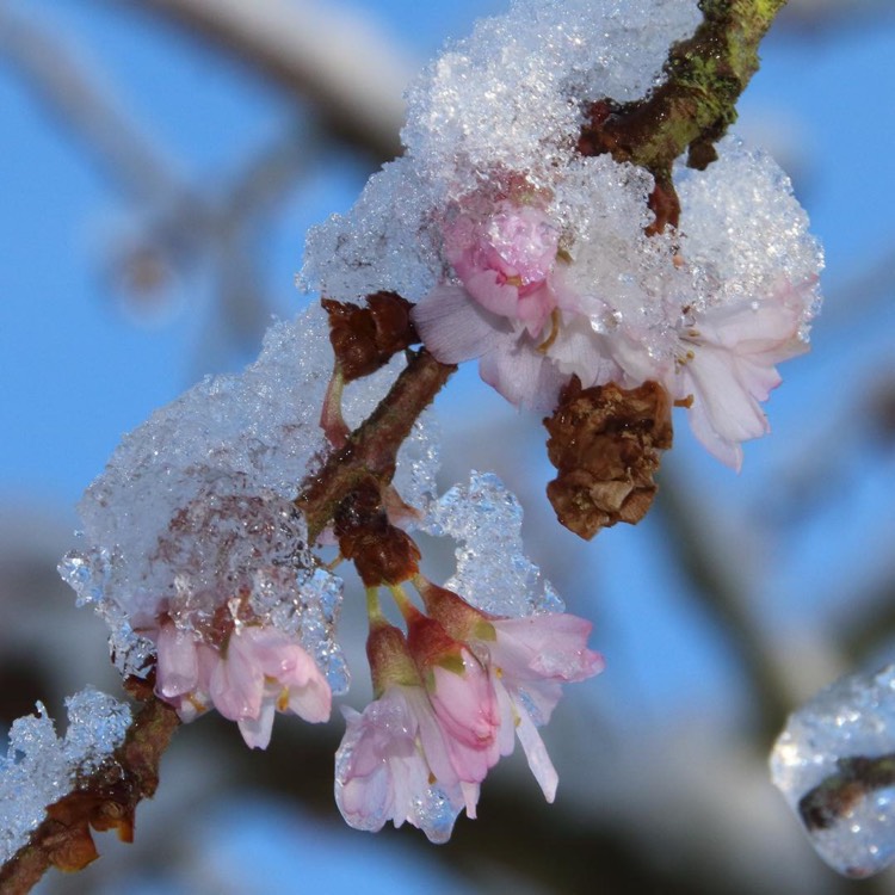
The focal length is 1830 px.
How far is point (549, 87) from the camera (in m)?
0.160
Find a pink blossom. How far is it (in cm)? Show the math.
Location: (522, 668)
Opposite edges: (421, 580), (555, 792)
Apparent size = √((555 − 421)² + (792 − 580)²) = 251 px
Physical size ≈ 2.2 cm
Distance = focal length × physical size / apparent size = 1830 × 2.2 / 251 = 16.0 cm
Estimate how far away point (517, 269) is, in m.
0.150
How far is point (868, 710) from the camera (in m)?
0.152
